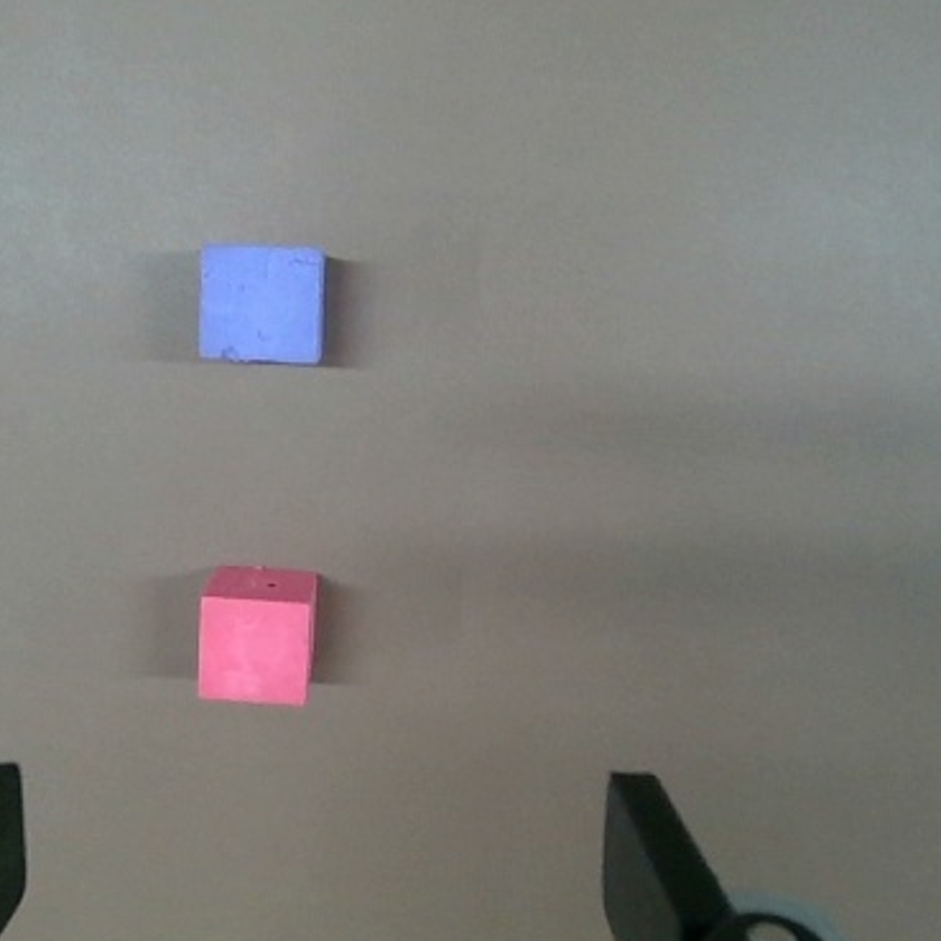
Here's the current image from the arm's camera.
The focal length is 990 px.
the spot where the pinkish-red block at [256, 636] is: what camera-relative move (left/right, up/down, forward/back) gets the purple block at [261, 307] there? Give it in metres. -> left: 0.006, down: 0.175, forward: 0.027
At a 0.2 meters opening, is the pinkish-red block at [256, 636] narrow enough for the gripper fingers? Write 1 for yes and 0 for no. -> 1
